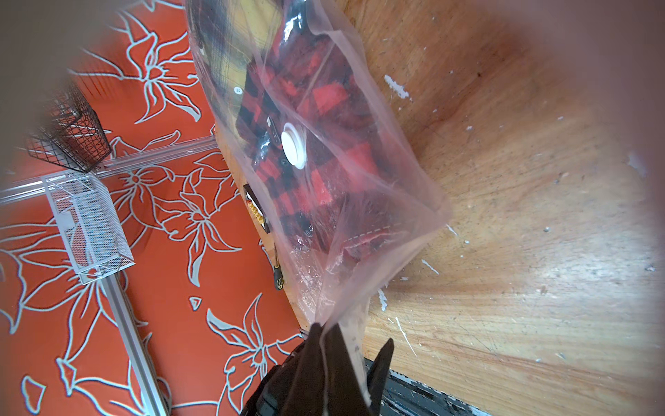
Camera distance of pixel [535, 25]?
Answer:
It's 117 mm away.
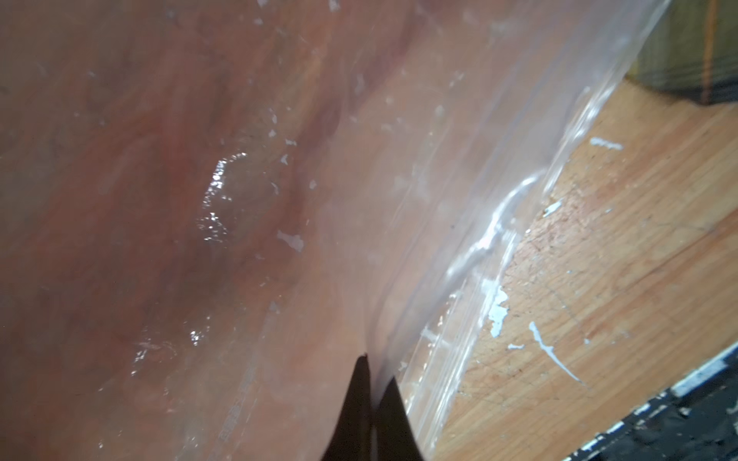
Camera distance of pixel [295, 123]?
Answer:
It's 162 mm away.
